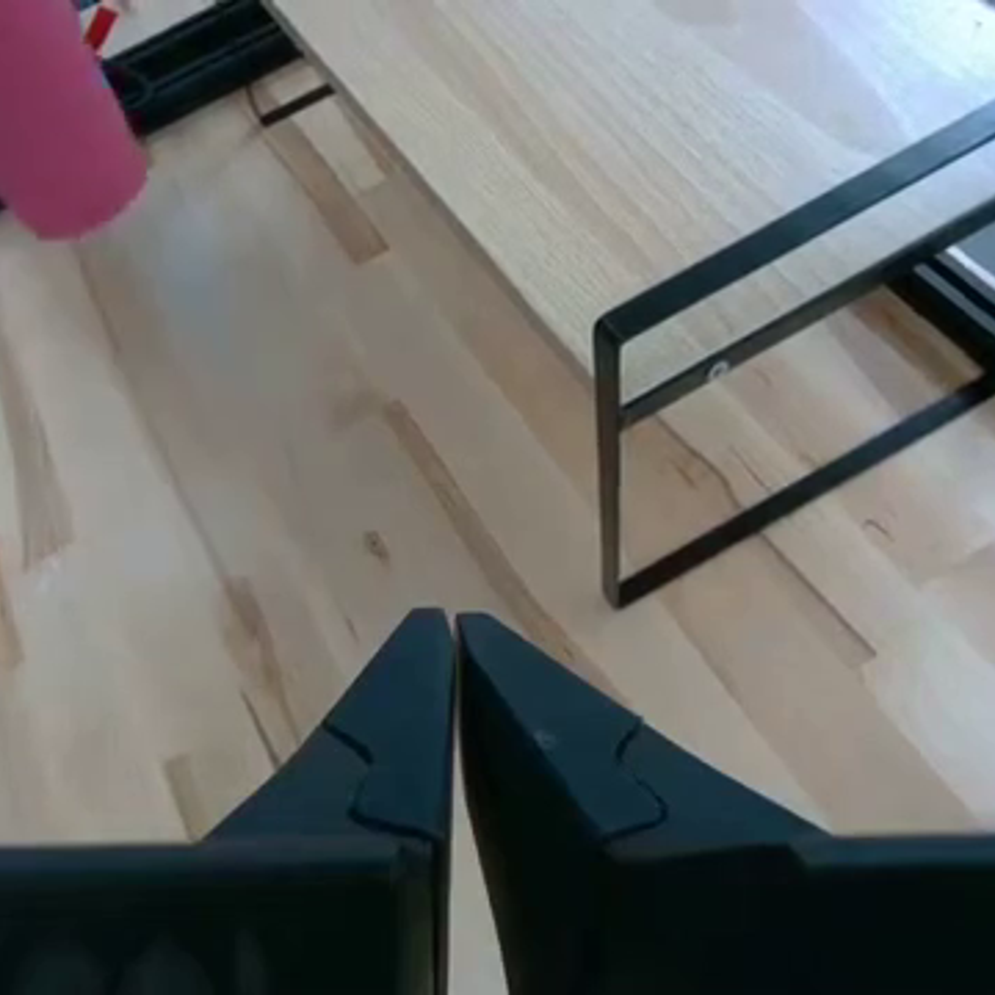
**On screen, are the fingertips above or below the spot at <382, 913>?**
above

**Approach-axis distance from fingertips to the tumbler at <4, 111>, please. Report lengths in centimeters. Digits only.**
27.1

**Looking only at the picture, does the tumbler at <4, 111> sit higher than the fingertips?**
yes

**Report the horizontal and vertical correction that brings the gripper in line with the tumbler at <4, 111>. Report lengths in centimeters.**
15.5 to the left; 7.3 up

